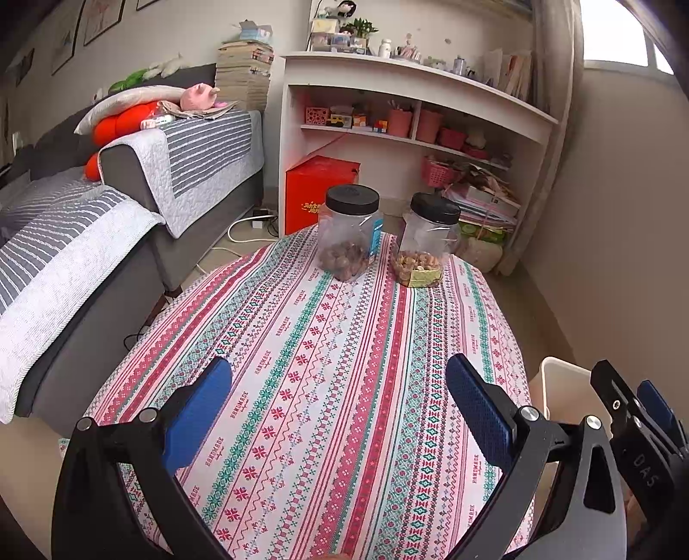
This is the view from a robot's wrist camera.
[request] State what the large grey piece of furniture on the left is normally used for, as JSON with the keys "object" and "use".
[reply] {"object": "sofa", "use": "sitting or lounging on"}
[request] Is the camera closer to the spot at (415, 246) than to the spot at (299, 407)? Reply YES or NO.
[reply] NO
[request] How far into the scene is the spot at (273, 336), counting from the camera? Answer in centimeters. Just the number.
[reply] 38.8
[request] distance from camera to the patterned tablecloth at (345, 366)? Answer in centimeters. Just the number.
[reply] 36.1
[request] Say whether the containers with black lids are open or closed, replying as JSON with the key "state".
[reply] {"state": "closed"}
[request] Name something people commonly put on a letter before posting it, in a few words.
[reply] A postage stamp
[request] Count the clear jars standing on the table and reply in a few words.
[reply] Two jars
